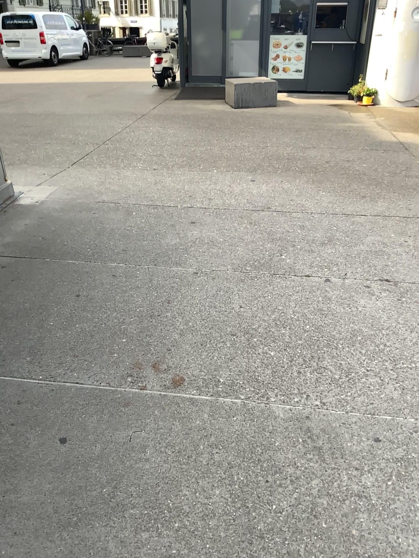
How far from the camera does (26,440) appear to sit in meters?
1.78

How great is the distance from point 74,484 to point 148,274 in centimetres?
156

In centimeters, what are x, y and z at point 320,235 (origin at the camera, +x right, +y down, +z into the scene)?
(85, -29, 353)

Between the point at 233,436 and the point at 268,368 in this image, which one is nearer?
the point at 233,436

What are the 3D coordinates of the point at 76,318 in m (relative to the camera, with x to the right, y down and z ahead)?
(-0.72, 0.25, 2.54)

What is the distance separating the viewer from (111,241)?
136 inches

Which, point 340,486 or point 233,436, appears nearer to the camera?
point 340,486

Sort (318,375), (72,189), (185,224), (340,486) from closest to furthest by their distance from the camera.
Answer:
1. (340,486)
2. (318,375)
3. (185,224)
4. (72,189)

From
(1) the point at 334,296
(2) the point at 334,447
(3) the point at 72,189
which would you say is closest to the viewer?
(2) the point at 334,447

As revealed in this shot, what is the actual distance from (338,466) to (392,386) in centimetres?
54

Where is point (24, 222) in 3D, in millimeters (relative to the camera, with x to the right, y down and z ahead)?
(-1520, -417, 3822)

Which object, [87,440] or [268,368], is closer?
[87,440]

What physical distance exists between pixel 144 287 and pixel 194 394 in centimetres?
99

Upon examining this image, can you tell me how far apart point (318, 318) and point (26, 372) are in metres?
1.50

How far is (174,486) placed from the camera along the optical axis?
5.24 feet

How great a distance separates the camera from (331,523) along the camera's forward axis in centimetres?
148

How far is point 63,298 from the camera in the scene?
273 centimetres

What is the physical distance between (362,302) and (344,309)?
5.3 inches

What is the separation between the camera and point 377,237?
3.48 m

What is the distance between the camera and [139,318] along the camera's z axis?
2537 mm

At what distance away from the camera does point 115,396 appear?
1994 millimetres

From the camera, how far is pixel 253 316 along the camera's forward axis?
2.54 m

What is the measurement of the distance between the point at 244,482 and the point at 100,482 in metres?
0.50
